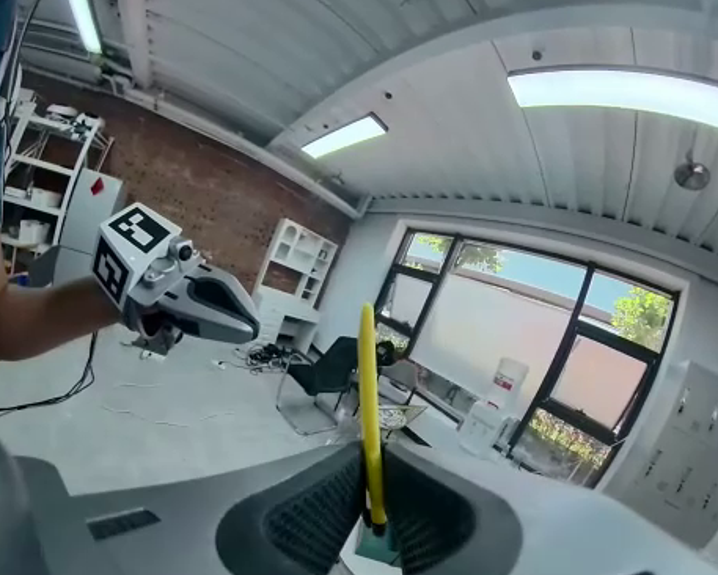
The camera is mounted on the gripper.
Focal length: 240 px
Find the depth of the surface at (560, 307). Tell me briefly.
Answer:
8.1 feet or so.
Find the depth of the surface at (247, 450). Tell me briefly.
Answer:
5.4 feet or so.
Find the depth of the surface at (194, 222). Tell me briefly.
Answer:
11.9 feet or so.
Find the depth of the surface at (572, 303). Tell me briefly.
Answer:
7.7 feet or so.
